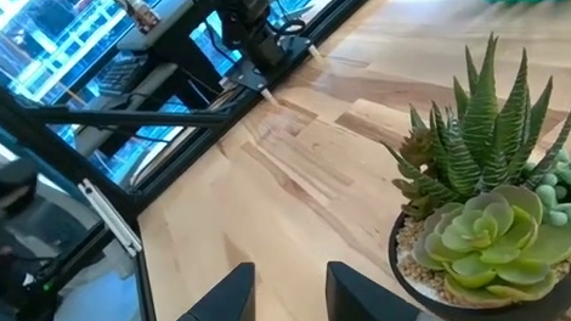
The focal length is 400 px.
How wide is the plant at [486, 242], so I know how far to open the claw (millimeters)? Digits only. 64
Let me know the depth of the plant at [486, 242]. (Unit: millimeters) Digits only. 188
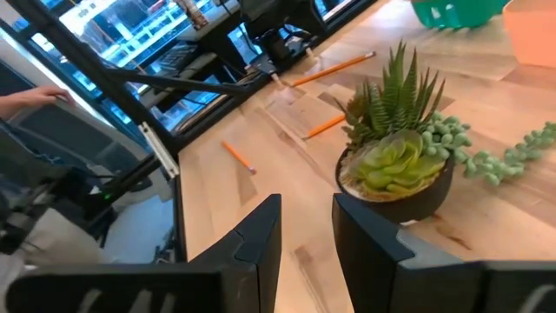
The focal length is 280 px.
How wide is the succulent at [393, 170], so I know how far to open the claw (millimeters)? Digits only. 61
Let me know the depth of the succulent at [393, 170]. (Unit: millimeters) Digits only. 217
